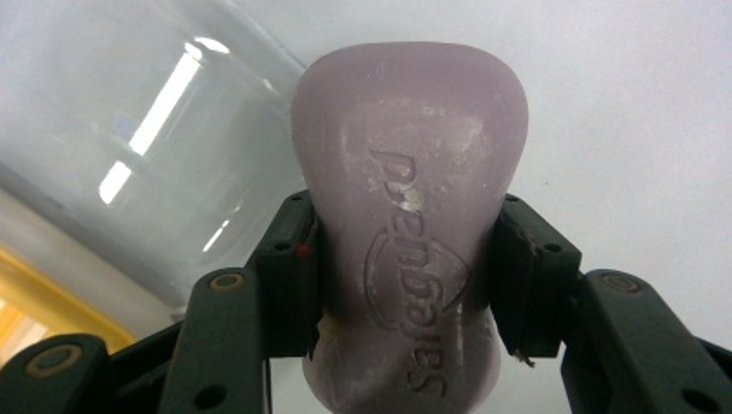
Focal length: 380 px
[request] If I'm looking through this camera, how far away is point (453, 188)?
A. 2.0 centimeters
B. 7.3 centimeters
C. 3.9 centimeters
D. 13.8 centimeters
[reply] B. 7.3 centimeters
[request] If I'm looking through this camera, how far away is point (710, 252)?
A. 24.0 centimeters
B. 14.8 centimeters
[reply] B. 14.8 centimeters
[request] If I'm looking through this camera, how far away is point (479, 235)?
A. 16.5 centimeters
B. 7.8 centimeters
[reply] B. 7.8 centimeters
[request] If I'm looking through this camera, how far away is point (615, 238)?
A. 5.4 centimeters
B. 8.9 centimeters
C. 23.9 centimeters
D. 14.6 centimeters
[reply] D. 14.6 centimeters
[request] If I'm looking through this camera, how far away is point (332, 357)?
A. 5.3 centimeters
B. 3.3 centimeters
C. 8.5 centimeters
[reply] C. 8.5 centimeters
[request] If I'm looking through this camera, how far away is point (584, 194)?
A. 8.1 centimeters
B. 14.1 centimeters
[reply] B. 14.1 centimeters
